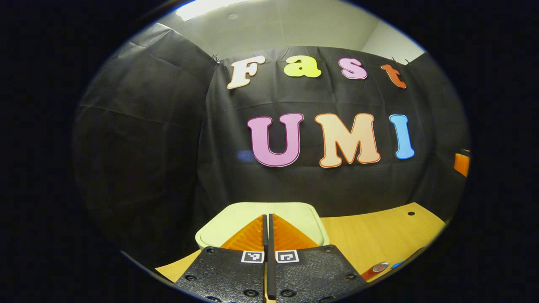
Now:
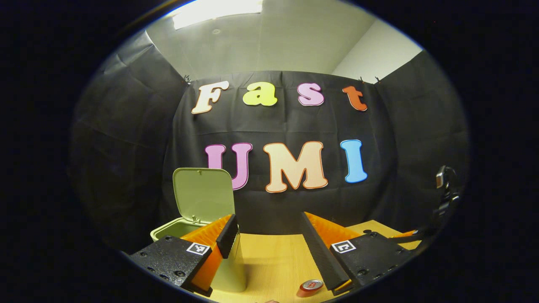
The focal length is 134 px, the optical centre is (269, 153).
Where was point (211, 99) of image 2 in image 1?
[248, 73]
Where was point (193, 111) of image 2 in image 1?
[228, 86]
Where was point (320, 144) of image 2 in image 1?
[371, 117]
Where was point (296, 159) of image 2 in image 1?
[350, 130]
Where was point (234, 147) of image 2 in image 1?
[282, 118]
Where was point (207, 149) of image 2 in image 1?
[250, 122]
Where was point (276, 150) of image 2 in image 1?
[328, 121]
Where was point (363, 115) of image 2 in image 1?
[404, 93]
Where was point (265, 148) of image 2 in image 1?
[317, 118]
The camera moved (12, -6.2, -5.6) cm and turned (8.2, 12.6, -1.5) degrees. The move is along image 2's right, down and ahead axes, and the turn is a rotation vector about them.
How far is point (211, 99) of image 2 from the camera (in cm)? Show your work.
Same point in image 1: (248, 73)
Lens distortion: too large to triangulate
Depth ≈ 82.0 cm
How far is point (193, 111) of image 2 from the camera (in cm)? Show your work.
Same point in image 1: (228, 86)
Lens distortion: too large to triangulate
Depth ≈ 80.6 cm
